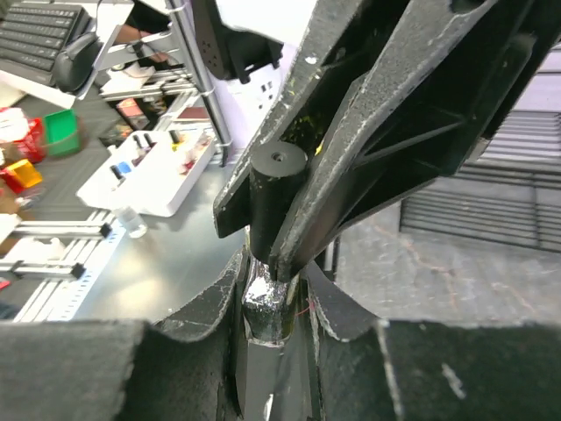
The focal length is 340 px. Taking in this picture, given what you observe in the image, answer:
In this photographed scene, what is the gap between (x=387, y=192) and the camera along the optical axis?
11.7cm

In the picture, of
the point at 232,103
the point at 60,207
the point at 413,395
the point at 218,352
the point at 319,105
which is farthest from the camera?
the point at 60,207

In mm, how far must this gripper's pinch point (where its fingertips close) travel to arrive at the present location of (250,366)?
417

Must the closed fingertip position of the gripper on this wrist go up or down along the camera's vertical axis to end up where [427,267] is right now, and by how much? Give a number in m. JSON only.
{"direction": "down", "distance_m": 0.072}

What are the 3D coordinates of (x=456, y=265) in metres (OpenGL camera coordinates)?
(0.290, -0.088, -0.557)

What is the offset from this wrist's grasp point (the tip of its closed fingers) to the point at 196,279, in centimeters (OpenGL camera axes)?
(-15.2, -10.7, -49.2)

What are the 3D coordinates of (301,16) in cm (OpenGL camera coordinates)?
(1.8, 15.7, -27.4)

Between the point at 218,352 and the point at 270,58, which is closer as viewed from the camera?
the point at 218,352

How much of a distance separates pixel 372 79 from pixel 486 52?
0.132 ft

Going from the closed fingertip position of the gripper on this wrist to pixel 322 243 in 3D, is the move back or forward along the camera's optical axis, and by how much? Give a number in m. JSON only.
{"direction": "back", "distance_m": 0.045}

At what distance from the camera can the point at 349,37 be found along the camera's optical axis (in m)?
0.093

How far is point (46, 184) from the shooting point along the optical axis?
7.963 ft

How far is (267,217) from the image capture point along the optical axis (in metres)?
0.091

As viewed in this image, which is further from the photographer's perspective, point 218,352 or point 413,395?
point 218,352

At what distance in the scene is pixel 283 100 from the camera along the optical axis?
95 millimetres

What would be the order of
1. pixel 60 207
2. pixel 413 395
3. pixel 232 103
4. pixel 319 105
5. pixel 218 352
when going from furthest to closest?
pixel 60 207, pixel 232 103, pixel 319 105, pixel 218 352, pixel 413 395

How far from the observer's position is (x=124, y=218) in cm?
71.1

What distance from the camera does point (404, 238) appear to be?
614 millimetres

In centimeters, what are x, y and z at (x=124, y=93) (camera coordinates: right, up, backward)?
(-58.2, 44.2, -127.7)

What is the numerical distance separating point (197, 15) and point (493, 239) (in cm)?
55.7

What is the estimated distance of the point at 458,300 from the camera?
51.6 cm

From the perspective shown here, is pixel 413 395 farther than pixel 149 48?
No

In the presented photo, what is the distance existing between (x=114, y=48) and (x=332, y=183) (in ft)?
2.508

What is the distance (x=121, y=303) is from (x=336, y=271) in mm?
400

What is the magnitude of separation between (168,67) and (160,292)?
1002 millimetres

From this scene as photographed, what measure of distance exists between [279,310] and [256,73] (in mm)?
374

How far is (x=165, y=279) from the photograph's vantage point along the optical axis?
654 mm
